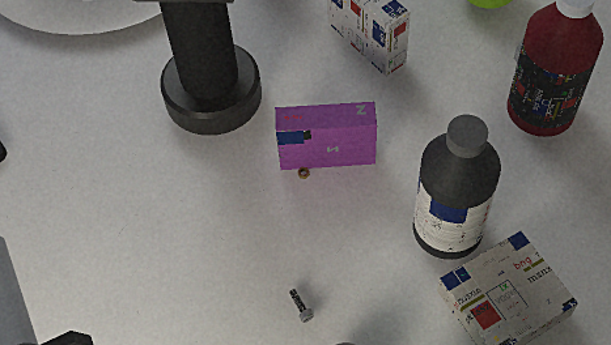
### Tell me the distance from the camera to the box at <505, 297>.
about 68.1 cm

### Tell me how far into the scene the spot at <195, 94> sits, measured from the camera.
about 78.3 cm

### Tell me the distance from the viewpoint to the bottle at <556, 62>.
about 69.6 cm

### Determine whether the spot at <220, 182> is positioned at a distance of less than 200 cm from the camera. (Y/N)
Y

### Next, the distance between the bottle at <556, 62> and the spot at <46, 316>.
about 46.9 cm

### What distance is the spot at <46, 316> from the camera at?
about 72.3 cm

